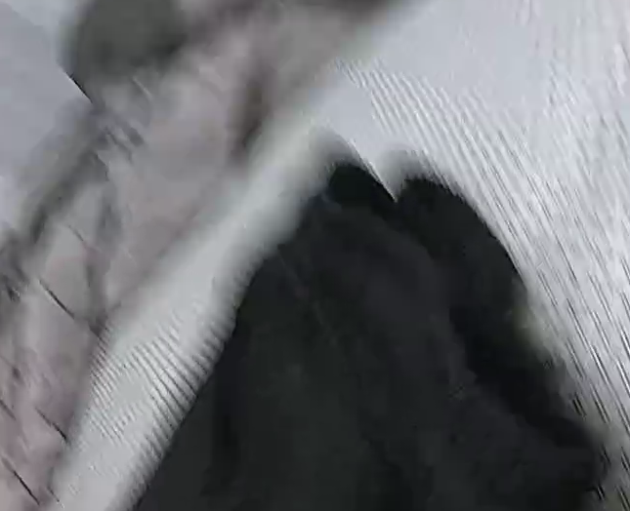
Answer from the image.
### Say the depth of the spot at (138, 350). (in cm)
Depth: 57.8 cm.

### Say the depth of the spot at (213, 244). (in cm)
Depth: 52.3 cm.

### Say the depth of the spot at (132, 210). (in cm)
Depth: 71.9 cm.

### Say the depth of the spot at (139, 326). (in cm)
Depth: 61.7 cm.

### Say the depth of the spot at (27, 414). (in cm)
Depth: 80.6 cm.

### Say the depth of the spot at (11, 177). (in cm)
Depth: 196.9 cm.

